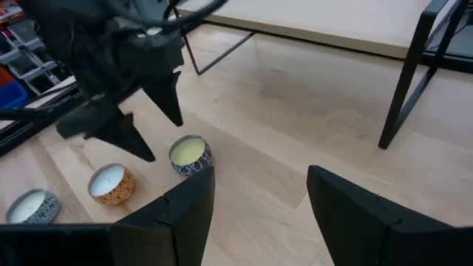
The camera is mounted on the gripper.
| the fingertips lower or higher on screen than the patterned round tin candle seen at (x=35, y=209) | higher |
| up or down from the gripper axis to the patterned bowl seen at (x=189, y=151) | down |
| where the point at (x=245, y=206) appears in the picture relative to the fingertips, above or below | below |
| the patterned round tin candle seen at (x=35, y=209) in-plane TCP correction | left 303 mm and down 166 mm |
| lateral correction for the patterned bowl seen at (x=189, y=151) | left |
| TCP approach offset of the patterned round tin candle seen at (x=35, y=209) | 185 mm |
